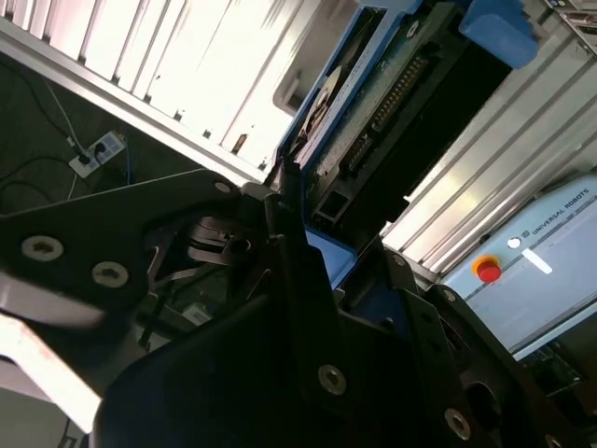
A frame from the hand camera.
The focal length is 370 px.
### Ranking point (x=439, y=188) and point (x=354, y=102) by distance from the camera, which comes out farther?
point (x=439, y=188)

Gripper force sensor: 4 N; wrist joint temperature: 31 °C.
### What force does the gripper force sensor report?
It reports 4 N.

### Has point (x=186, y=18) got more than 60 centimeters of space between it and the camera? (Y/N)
N

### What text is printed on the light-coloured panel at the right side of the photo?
The panel bears the words "UNIVERSAL ROBOTS".

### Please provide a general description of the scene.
A black robotic gripper occupies the foreground, close to a dark device with blue parts and an exposed connector. Behind it is a metallic surface with parallel grooves, and a control panel with a red button is at the right. Cables and a power strip can be seen in the dark area at the left.

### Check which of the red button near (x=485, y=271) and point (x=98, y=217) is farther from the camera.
the red button near (x=485, y=271)

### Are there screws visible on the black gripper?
Yes, several screws are visible on the black gripper.

